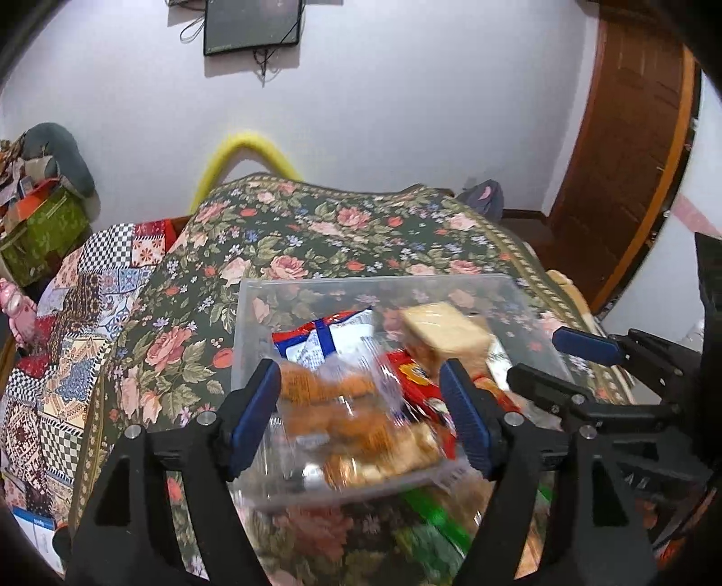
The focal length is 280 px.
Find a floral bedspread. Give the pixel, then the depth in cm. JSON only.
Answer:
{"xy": [315, 225], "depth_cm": 45.0}

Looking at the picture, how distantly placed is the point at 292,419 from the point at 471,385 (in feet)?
0.324

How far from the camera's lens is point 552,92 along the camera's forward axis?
111.6 centimetres

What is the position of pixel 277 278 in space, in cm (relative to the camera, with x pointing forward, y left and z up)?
(32.4, 10.1, 1.6)

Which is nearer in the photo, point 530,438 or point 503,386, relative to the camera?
point 530,438

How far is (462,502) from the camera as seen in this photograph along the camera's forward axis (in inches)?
5.06

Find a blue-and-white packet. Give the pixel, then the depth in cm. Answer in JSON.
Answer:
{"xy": [329, 338], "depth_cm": 20.7}

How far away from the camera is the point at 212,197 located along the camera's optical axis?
468 mm

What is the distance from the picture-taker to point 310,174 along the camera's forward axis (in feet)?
4.158

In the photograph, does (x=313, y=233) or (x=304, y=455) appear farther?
(x=313, y=233)

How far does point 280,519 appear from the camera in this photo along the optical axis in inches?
5.73

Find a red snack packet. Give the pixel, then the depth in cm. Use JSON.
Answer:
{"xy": [415, 383], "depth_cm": 20.5}

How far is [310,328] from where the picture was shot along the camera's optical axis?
22.0cm

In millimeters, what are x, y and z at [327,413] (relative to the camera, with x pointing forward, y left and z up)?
(137, 18, -65)

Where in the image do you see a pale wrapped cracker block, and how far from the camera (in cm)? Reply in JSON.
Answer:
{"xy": [446, 333], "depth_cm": 21.2}

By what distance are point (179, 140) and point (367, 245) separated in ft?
3.733

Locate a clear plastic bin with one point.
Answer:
[379, 288]

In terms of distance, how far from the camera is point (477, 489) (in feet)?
0.429

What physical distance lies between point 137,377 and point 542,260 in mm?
2022

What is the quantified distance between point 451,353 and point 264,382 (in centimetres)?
14.3

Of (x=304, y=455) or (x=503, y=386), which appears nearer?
(x=304, y=455)

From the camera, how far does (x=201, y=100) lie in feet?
2.737
